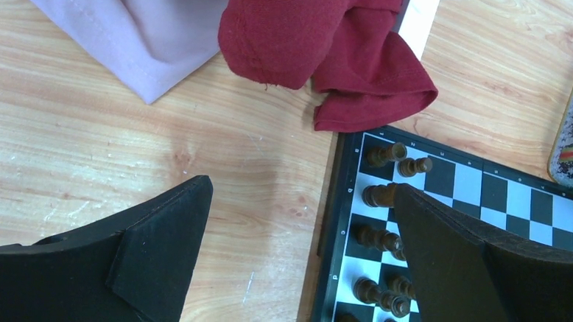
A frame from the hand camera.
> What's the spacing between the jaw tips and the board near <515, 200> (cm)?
25.3
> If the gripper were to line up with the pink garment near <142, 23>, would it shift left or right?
left
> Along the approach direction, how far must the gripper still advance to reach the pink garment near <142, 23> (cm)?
11.4
